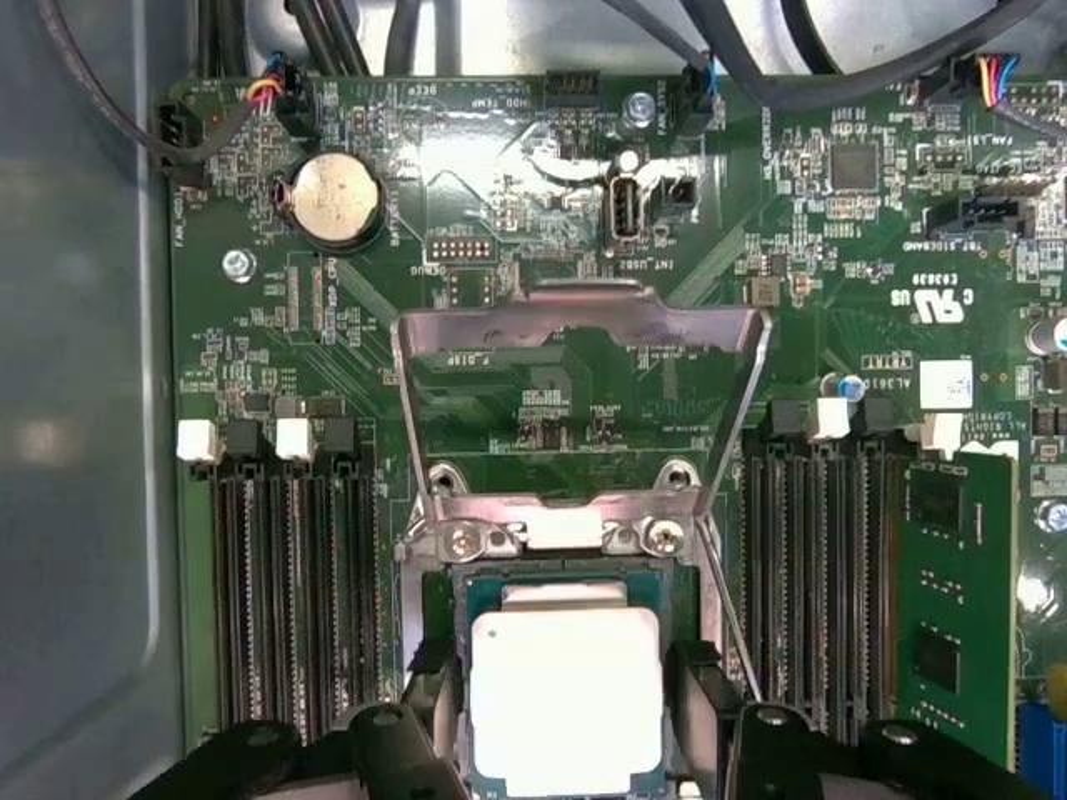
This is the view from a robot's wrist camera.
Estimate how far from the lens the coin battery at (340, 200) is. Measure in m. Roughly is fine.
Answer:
It's about 0.15 m away.
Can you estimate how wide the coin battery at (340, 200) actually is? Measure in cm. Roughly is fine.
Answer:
About 2 cm across.
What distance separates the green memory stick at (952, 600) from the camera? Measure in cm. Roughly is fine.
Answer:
Its depth is about 14 cm.
